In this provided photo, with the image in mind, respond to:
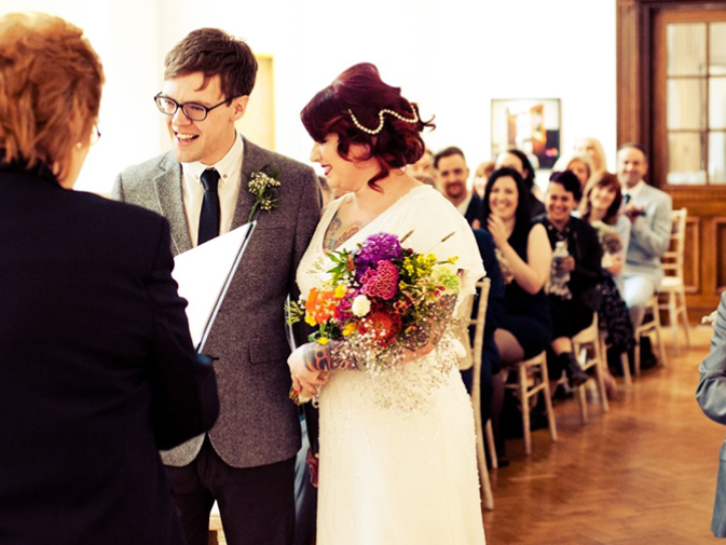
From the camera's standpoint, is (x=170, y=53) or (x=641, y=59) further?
(x=641, y=59)

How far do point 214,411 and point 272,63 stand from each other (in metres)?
9.65

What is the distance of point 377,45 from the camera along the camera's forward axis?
11.5 meters

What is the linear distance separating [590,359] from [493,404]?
2.85 meters

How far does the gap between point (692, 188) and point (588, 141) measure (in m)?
2.57

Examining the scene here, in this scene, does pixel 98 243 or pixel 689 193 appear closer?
pixel 98 243

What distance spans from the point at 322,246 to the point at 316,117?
34 centimetres

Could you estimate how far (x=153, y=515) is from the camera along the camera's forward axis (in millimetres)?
1955

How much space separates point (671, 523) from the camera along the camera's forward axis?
5480 mm

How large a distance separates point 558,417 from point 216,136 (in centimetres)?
549

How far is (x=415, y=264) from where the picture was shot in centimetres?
295

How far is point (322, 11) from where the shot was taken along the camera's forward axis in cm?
1129

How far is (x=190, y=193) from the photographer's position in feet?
9.95

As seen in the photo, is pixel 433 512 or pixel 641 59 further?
pixel 641 59

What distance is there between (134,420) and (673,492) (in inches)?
182

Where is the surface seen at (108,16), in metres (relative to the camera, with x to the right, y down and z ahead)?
(-2.15, -2.16, 10.07)

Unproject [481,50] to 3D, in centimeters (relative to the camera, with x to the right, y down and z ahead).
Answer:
(124, -232, 1242)

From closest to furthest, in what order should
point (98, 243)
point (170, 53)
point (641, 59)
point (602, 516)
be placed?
point (98, 243)
point (170, 53)
point (602, 516)
point (641, 59)

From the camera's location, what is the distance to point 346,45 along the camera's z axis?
11288mm

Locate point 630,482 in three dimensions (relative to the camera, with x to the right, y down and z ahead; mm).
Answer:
(1393, 1095, 6221)

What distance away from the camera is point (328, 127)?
10.2 feet

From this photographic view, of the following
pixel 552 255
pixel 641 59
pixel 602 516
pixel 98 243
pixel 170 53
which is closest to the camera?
pixel 98 243

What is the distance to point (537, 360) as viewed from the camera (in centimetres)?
707
